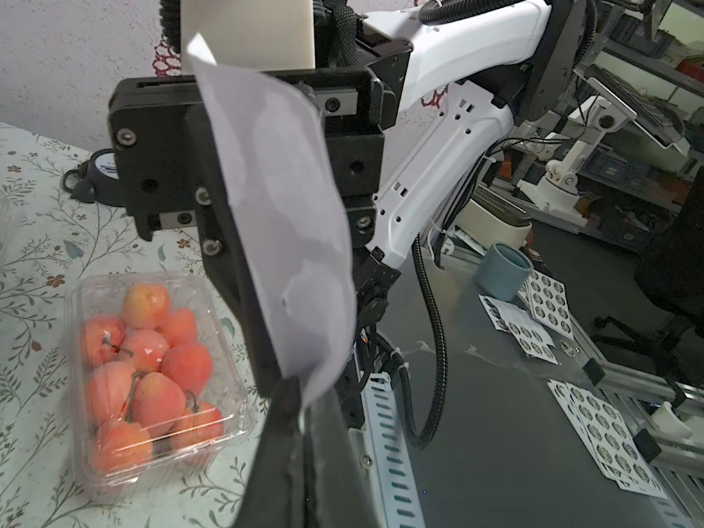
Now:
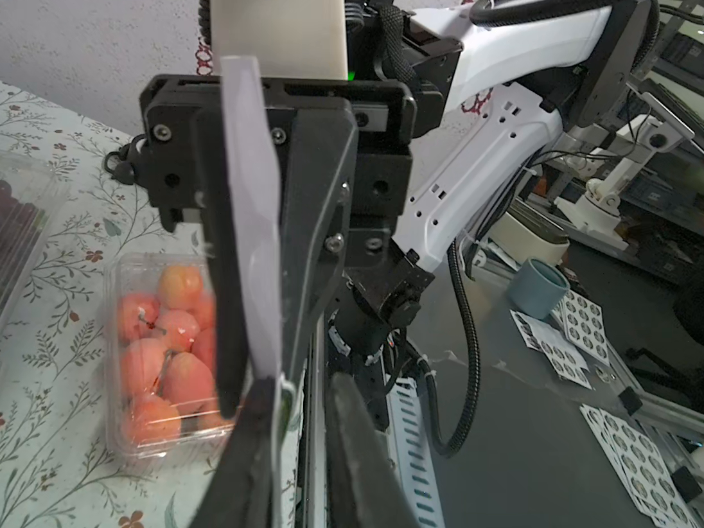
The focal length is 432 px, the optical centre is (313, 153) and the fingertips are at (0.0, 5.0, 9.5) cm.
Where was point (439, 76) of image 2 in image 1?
[392, 75]
